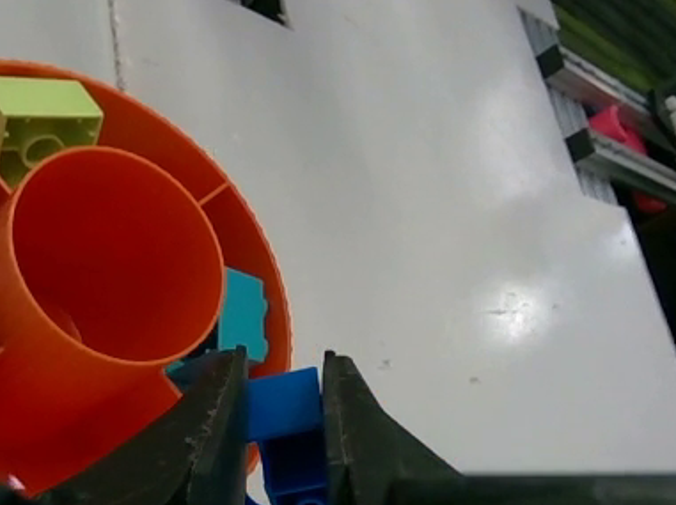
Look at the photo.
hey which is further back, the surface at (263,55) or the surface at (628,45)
the surface at (628,45)
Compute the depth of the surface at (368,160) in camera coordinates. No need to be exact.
0.48 meters
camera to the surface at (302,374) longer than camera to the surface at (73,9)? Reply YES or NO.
NO
